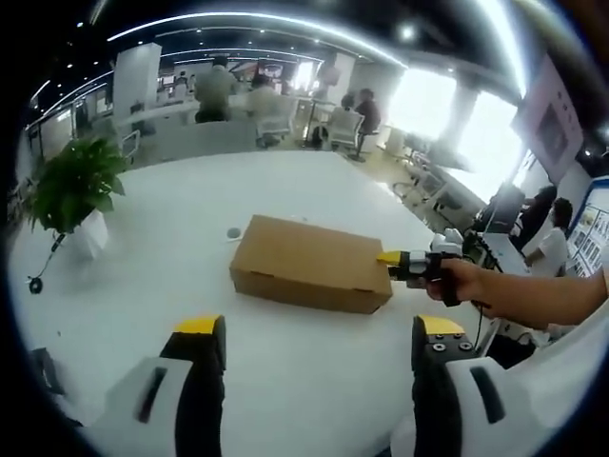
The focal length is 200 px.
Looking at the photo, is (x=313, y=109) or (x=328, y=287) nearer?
(x=328, y=287)

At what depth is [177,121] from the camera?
1.955m

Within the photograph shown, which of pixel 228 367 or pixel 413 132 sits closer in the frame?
pixel 228 367

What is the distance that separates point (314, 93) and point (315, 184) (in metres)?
3.439

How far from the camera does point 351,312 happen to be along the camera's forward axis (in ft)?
1.293

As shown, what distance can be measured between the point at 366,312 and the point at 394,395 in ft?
0.630

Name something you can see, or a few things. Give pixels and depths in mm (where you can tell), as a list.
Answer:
- potted plant (71, 186)
- white table (171, 257): 391 mm
- cable (39, 281)
- closed brown cardboard shoe box (309, 263): 363 mm

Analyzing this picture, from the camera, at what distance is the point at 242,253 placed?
346 mm

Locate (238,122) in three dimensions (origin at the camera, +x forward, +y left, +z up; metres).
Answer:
(0.861, 0.388, 0.553)

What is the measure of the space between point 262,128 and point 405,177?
8.797ft

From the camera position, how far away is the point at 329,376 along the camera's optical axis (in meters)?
0.285

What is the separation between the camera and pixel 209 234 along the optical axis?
0.473 meters

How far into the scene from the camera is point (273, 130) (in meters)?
2.317

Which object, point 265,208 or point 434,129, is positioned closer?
point 265,208

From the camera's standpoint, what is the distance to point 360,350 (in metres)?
0.331

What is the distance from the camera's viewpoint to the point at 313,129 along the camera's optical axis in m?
3.290

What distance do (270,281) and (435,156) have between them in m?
4.668

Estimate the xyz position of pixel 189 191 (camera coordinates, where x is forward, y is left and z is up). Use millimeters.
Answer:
(594, 435, 138)
